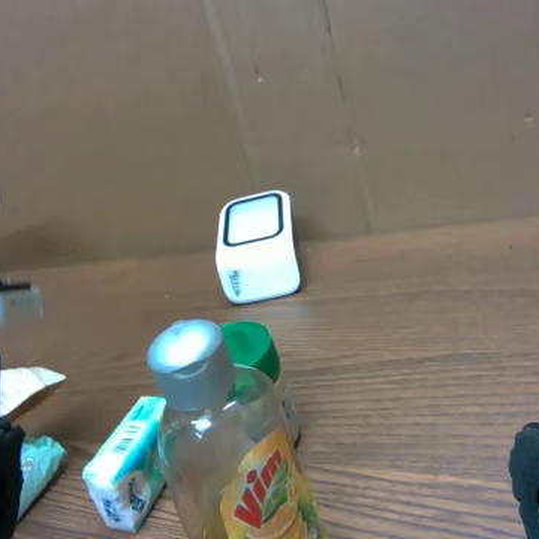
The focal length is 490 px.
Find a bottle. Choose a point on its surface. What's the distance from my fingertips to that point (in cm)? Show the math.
Where the fingertips would meet: pixel (279, 445), depth ≈ 9.5 cm
Bottle: pixel (240, 487), depth ≈ 19.6 cm
Forward = object depth − fingertip depth = 19.6 − 9.5 = 10.1 cm
Right of the fingertips ≈ -1.6 cm
Down from the fingertips ≈ 5.5 cm
Distance = √(forward² + right² + down²) = √(10.1² + (-1.6)² + 5.5²) = 11.6 cm
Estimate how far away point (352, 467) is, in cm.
31.3
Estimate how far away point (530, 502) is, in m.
0.089
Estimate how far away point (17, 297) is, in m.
0.357
